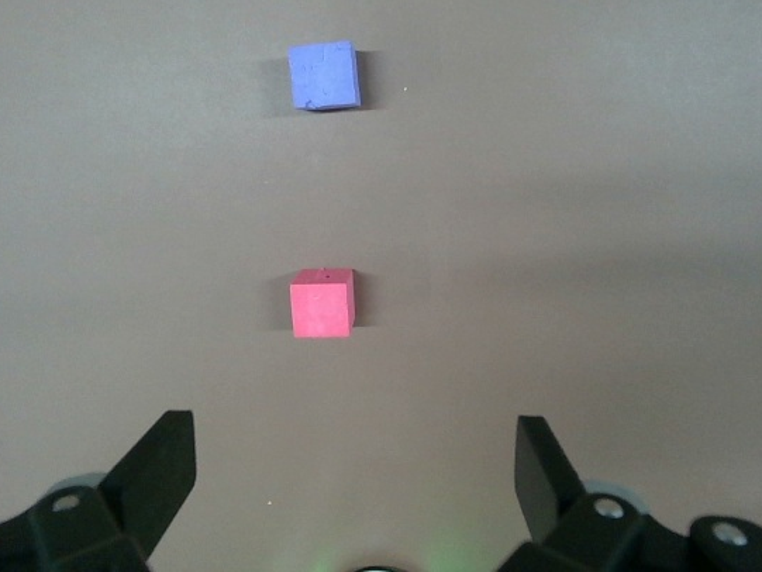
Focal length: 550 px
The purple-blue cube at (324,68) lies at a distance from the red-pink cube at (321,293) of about 23 cm.
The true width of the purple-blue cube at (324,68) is 6 cm.
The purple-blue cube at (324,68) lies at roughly 53 cm from the camera.
